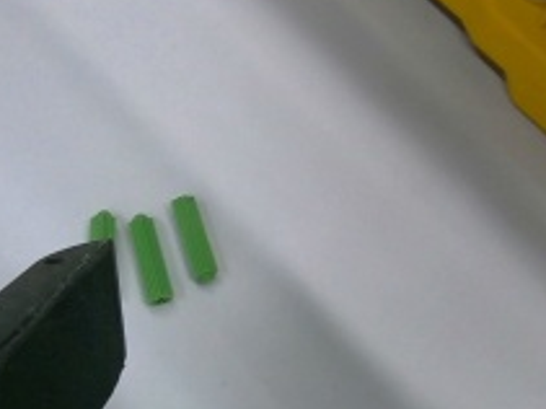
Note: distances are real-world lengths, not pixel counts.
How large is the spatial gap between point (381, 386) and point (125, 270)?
7.6 cm

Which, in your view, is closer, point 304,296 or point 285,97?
point 304,296

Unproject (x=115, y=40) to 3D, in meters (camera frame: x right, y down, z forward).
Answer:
(-0.050, -0.052, 0.186)

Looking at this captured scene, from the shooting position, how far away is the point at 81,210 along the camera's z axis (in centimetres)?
15.9

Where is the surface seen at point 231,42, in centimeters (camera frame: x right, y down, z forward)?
(-1.4, -5.4, 19.3)

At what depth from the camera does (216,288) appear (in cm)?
15.4

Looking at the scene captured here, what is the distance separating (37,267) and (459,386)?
11.7cm

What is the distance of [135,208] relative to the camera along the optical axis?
0.529 ft

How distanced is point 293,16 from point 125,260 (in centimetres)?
10.6

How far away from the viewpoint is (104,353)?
8.9 cm

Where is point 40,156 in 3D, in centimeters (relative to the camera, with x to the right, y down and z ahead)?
(-6.5, -1.3, 16.4)

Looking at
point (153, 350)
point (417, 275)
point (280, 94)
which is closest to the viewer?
point (153, 350)

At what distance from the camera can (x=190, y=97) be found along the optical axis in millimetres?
181

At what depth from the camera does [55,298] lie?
0.250 feet

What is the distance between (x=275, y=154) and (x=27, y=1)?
9.4cm

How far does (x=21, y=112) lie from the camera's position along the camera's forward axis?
0.169 m

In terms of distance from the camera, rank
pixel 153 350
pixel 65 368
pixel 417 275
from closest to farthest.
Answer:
pixel 65 368 → pixel 153 350 → pixel 417 275

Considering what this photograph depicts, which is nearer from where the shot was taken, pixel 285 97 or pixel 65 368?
pixel 65 368

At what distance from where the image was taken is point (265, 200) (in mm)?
168

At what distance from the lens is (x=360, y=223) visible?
0.170m

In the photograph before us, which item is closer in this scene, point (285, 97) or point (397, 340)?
point (397, 340)

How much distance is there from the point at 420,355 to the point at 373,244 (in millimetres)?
35

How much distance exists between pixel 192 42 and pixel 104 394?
0.132m
